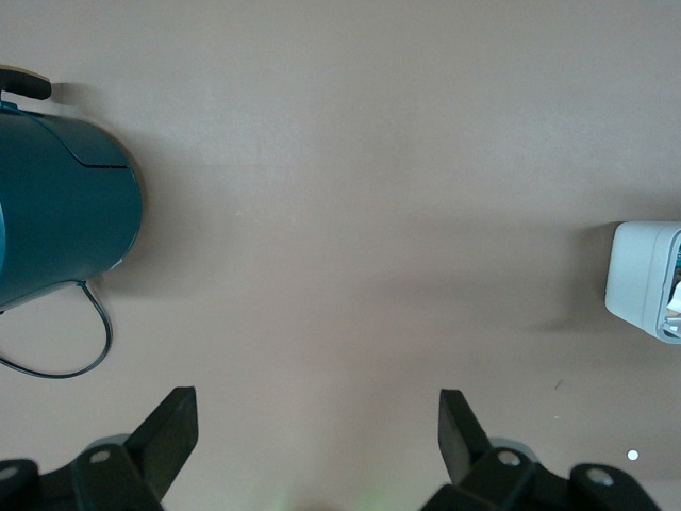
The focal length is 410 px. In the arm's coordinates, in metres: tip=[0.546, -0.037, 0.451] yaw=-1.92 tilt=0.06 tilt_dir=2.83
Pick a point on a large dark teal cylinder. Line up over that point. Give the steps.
Large dark teal cylinder: pixel (69, 191)
Where the gripper would land: (336, 256)
Error right in the picture ≈ -0.285 m
Error up in the picture ≈ 0.098 m
Picture right, in the arm's axes = (cos(yaw), sin(yaw)) = (cos(-1.92), sin(-1.92)) = (-0.342, -0.940)
Picture up, in the arm's axes = (-sin(yaw), cos(yaw)) = (0.940, -0.342)
Move = error right × picture right + error up × picture up = -0.285 × (-0.342, -0.940) + 0.098 × (0.940, -0.342) = (0.190, 0.234) m
Goal = tip + move = (0.546, -0.037) + (0.190, 0.234) = (0.736, 0.197) m
Distance to move = √(0.190² + 0.234²) = 0.301 m
Lined up already (within 0.02 m)? 0.301 ≥ 0.02, so no
